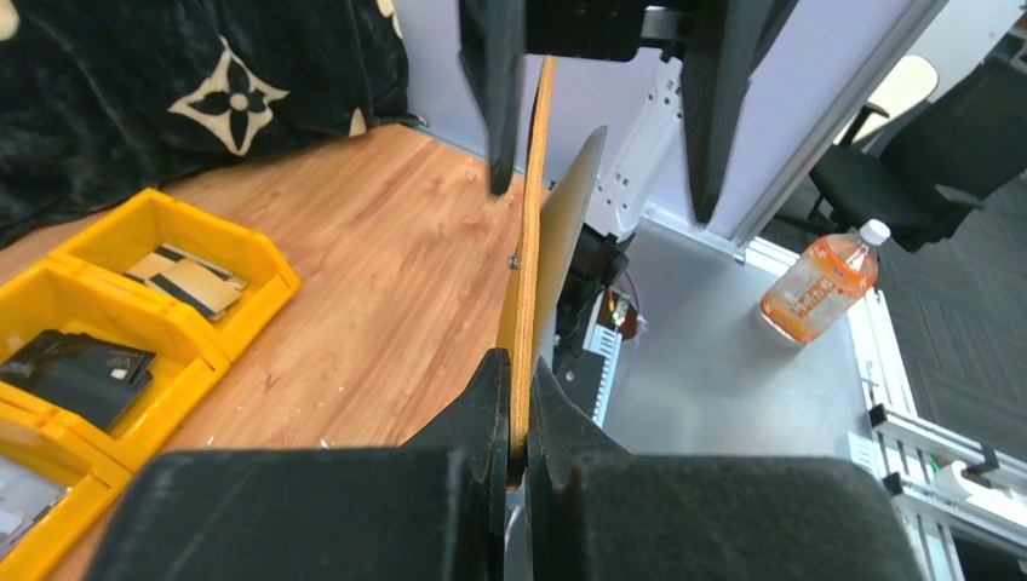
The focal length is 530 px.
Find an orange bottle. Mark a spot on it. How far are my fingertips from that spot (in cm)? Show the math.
Where the fingertips would meet: pixel (520, 361), depth ≈ 14.9 cm
Orange bottle: pixel (832, 275), depth ≈ 70.4 cm
Ahead = object depth − fingertip depth = 70.4 − 14.9 = 55.5 cm
Right of the fingertips ≈ 42.1 cm
Down from the fingertips ≈ -4.6 cm
Total distance = √(ahead² + right² + down²) = √(55.5² + 42.1² + (-4.6)²) = 69.8 cm
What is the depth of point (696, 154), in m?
0.132
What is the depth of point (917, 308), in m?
2.520
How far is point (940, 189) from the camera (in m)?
1.885
